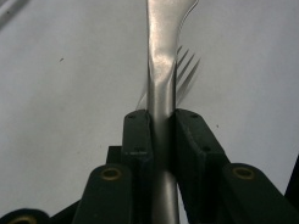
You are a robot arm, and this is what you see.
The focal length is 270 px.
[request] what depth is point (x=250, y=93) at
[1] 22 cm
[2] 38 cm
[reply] 1
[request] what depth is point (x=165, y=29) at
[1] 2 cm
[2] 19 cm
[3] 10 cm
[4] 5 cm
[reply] 3
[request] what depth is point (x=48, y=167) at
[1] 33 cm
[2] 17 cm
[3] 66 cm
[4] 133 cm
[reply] 2
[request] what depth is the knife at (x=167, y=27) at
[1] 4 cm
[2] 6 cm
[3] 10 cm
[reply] 3
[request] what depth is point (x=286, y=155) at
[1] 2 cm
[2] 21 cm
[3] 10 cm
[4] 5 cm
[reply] 2
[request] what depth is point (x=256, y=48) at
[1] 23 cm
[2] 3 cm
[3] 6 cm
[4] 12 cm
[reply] 1
